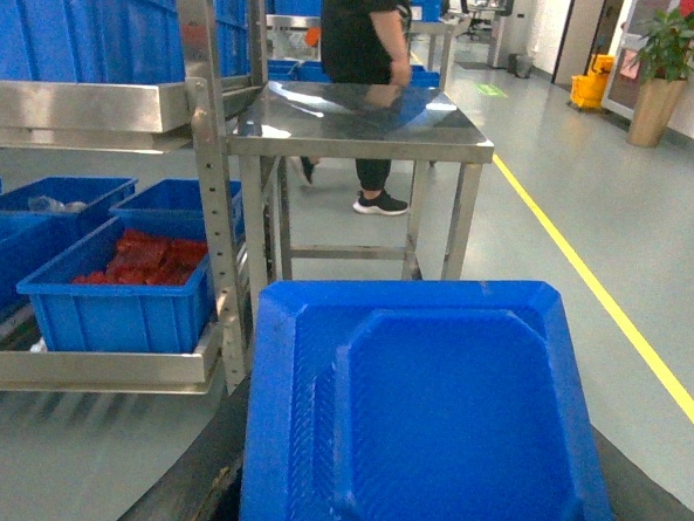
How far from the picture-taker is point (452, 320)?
0.065 m

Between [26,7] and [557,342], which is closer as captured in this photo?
[557,342]

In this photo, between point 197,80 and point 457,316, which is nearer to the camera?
point 457,316

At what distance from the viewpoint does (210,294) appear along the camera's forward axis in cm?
113.0

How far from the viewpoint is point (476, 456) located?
0.062 metres

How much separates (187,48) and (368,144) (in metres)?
0.374

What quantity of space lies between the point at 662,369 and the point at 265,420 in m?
1.891

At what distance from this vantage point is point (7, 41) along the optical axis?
0.694 metres

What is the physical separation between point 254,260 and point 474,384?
107.0cm

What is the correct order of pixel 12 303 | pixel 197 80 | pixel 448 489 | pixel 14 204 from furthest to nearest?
pixel 14 204, pixel 12 303, pixel 197 80, pixel 448 489

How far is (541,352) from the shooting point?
0.064m

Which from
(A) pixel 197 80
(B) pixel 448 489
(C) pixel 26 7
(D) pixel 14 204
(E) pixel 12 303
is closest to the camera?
(B) pixel 448 489

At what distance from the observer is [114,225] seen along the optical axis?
1332mm

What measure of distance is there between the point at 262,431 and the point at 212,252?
0.991m

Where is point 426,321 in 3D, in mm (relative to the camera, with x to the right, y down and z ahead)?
(11, 8, 65)

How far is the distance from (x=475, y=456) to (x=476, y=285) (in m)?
0.023

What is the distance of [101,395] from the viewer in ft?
4.566

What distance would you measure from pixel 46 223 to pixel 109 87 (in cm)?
79.8

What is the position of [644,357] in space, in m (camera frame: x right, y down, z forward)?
(1.031, 0.339, 1.623)

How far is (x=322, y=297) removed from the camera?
0.067 m

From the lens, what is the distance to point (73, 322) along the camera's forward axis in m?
0.997

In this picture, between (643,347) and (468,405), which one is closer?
(468,405)

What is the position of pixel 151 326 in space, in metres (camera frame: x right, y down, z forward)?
(-0.412, 0.139, 1.005)
